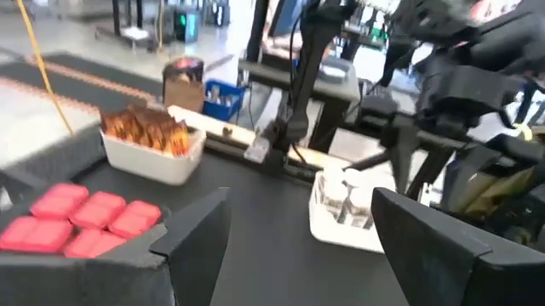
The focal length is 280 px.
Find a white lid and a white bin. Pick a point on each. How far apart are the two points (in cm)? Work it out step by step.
White lid: at (335, 190), depth: about 54.8 cm
White bin: at (134, 158), depth: about 58.1 cm
Offset in the image plane: about 42.1 cm
Depth offset = 58.1 - 54.8 = 3.3 cm
Distance = sqrt(offset in the image plane^2 + depth offset^2) = sqrt(42.1^2 + 3.3^2) = 42.2 cm
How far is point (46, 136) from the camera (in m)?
2.025
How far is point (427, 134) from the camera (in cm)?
31.4
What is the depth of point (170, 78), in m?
2.482
